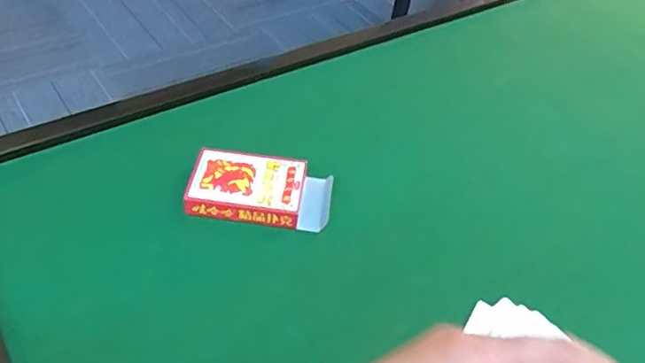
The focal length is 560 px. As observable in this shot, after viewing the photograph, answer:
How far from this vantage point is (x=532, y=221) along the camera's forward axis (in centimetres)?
52.1

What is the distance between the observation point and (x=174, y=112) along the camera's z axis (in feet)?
1.762

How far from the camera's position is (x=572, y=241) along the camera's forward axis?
19.96 inches

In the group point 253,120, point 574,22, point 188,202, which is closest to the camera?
point 188,202

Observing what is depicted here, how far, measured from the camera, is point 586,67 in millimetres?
652

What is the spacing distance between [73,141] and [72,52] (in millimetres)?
1408

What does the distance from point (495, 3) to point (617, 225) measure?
375 millimetres

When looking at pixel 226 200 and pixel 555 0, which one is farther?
pixel 555 0

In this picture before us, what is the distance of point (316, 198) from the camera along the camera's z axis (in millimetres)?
463

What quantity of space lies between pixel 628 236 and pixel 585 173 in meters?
0.075

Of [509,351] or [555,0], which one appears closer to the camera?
[509,351]

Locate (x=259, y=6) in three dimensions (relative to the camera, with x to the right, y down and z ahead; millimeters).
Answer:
(-239, -660, 2116)

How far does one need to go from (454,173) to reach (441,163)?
0.016 metres

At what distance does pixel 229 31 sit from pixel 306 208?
5.506 feet

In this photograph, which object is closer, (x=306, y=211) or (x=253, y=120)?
(x=306, y=211)

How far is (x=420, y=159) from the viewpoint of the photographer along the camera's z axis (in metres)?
0.544

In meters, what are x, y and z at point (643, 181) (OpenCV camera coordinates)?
(0.307, 0.000, 0.537)

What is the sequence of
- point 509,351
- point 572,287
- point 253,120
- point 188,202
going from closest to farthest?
point 509,351, point 188,202, point 572,287, point 253,120

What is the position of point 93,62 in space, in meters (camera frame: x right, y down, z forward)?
(-0.710, -0.369, 1.738)

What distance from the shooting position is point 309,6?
211.9 cm

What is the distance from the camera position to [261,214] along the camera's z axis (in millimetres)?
438

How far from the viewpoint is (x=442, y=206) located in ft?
1.721

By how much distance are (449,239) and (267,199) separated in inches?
7.00
